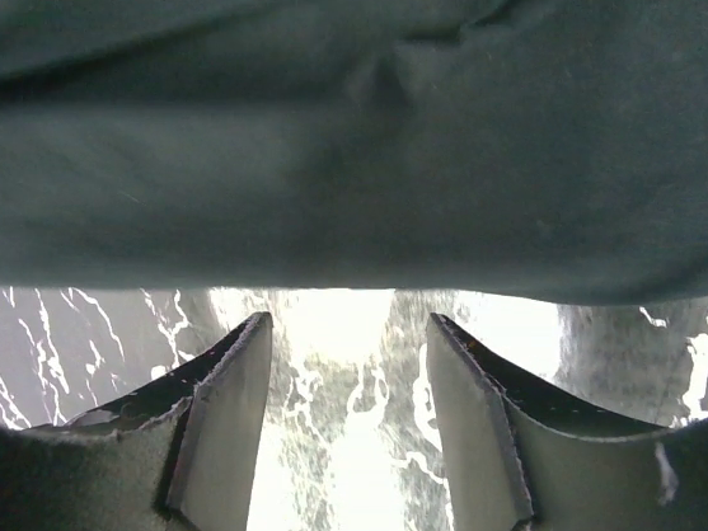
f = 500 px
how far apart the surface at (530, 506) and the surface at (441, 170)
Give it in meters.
0.156 m
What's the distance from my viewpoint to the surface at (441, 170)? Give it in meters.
0.204 m
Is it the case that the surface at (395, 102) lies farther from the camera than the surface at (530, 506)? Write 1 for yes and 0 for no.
1
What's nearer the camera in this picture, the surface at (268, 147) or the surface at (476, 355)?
the surface at (476, 355)
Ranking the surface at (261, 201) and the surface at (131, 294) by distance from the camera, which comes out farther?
the surface at (131, 294)
